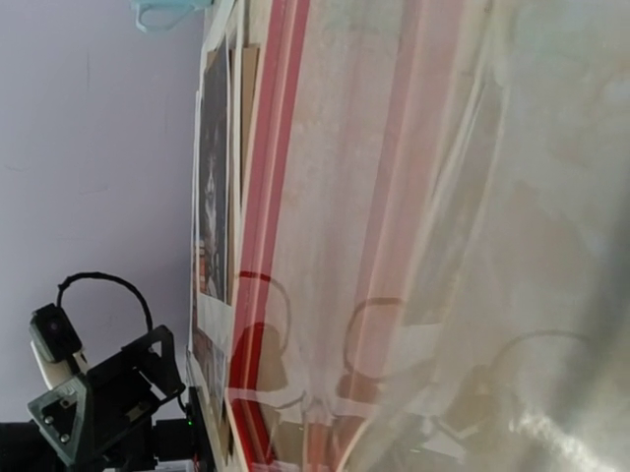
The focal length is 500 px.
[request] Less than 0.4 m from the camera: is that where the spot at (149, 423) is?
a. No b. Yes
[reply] a
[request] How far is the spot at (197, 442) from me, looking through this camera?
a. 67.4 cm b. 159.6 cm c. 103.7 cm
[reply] a
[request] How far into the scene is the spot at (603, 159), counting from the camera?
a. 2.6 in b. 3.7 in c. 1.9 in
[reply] b
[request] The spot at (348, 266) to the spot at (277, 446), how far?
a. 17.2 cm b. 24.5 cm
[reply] a
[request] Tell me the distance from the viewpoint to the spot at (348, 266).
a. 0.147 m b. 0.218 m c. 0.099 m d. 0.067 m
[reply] b
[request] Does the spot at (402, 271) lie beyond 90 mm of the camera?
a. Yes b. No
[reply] a
